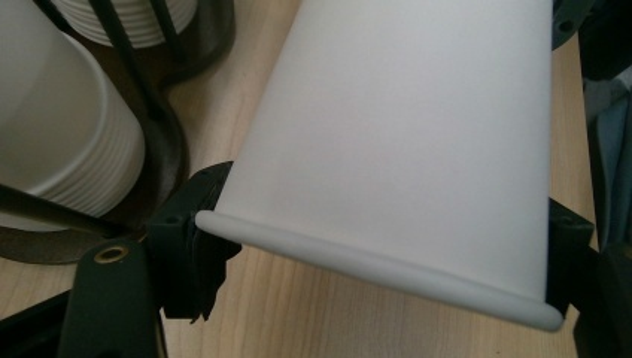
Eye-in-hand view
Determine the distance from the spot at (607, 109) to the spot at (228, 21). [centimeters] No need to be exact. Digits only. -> 31
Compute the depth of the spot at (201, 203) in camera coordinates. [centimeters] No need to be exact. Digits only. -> 7
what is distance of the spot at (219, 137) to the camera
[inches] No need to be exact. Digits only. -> 7
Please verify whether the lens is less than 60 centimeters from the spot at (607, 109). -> Yes
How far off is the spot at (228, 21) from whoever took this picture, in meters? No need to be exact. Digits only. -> 0.20
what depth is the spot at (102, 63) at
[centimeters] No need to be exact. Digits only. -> 18
